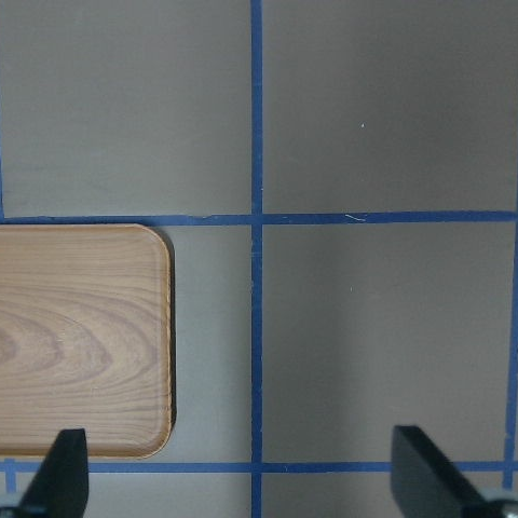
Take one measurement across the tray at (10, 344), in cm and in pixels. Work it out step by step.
Real size ≈ 22.5 cm
Opposite edges: (10, 226), (10, 454)
Apparent size = 454 - 226 = 228 px
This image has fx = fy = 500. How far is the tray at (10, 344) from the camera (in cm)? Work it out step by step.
Distance from the camera = focal length * real size / apparent size = 500 * 22.5 / 228 = 49.3 cm
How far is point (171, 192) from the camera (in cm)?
46.8
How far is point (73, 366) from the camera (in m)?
0.48
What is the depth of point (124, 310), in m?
0.48
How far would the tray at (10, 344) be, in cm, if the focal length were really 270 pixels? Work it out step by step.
Distance from the camera = focal length * real size / apparent size = 270 * 22.5 / 228 = 26.6 cm
